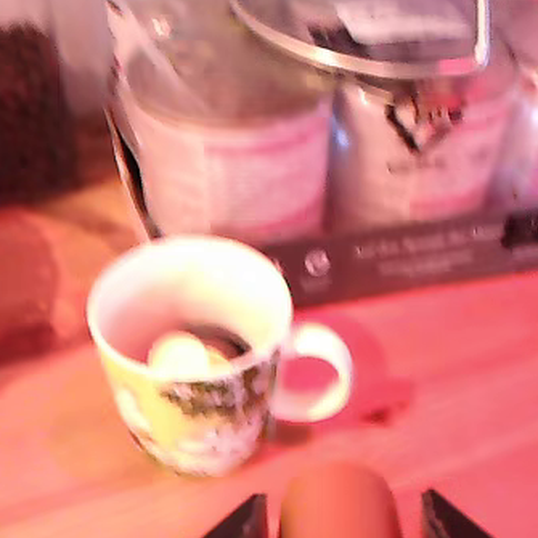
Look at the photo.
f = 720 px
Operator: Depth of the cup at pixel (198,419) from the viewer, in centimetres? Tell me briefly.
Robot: The range from the camera to the cup at pixel (198,419) is 29.3 cm.
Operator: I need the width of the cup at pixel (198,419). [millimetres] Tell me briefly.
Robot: The span of the cup at pixel (198,419) from edge to edge is 82 mm.
